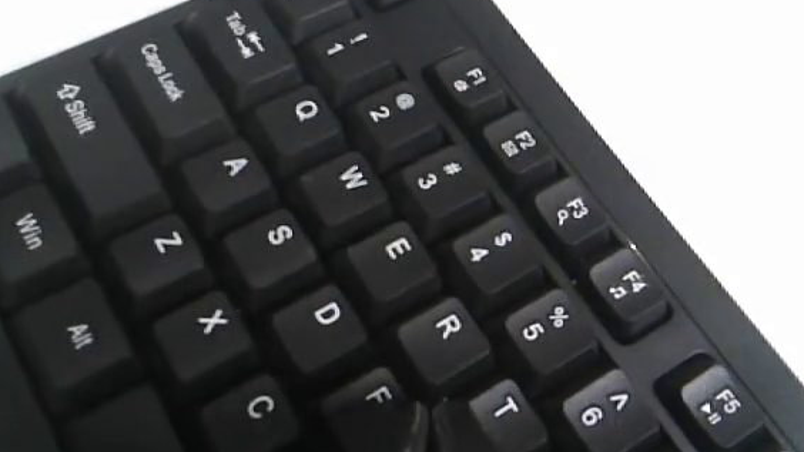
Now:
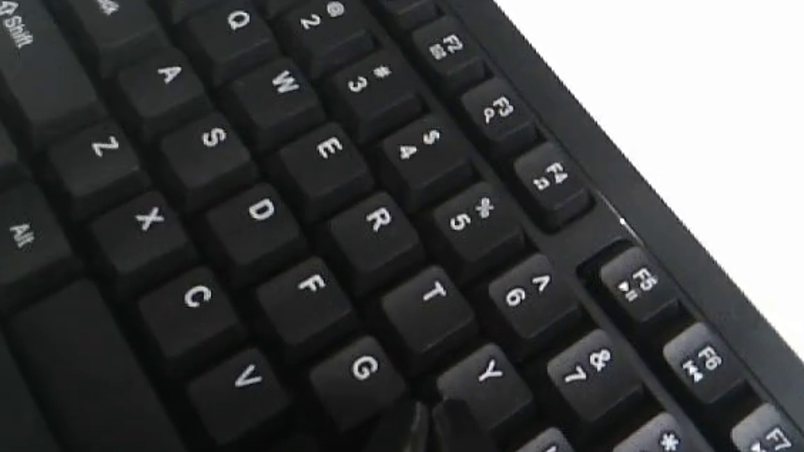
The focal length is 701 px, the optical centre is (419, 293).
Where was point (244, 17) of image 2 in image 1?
[312, 108]
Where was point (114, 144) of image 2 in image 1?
[178, 240]
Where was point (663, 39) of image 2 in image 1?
[726, 128]
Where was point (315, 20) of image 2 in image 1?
[385, 113]
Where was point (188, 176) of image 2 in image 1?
[254, 275]
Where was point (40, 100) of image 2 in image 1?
[102, 190]
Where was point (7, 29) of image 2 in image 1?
[68, 114]
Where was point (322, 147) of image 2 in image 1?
[391, 247]
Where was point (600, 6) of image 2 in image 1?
[662, 93]
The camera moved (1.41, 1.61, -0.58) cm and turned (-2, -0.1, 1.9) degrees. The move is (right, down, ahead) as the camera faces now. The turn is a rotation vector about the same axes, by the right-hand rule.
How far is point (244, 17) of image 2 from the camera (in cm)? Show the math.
Match in image 1: (312, 108)
Lens distortion: small
Without the rotation = (312, 108) rotated by (2, 0.1, -1.9) degrees = (306, 85)
Shift in y = 85 − 17 = 68 px
Pixels from centre = 85 − 293 = -208 px
Depth = (focal length × move down − pixels from centre × move ahead) ÷ shift = (701 × 1.61 − (-208) × (-0.58)) ÷ 68 = (1128.61 − 120.64) ÷ 68 = 1007.97 ÷ 68 = 14.8 cm
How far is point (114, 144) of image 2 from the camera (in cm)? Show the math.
Match in image 1: (178, 240)
Lens distortion: small
Without the rotation = (178, 240) rotated by (2, 0.1, -1.9) degrees = (177, 223)
Shift in y = 223 − 144 = 79 px
Pixels from centre = 223 − 293 = -70 px
Depth = (focal length × move down − pixels from centre × move ahead) ÷ shift = (701 × 1.61 − (-70) × (-0.58)) ÷ 79 = (1128.61 − 40.6) ÷ 79 = 1088.01 ÷ 79 = 13.8 cm
